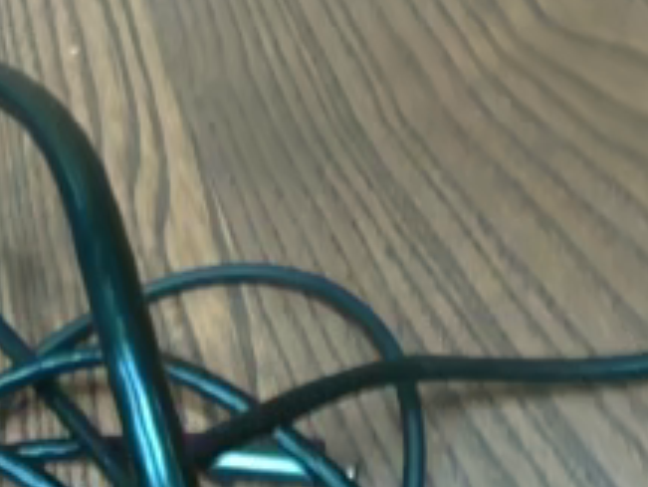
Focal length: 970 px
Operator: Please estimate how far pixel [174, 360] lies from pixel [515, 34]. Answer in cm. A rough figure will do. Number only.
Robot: 12
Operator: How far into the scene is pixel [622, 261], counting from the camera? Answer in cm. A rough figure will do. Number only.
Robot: 21
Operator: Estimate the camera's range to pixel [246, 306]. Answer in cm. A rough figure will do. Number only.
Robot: 21
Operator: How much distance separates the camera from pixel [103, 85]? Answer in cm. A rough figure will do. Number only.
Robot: 26
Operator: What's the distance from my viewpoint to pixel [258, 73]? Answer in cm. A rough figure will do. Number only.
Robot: 26
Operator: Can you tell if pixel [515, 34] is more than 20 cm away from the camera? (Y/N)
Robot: Y.
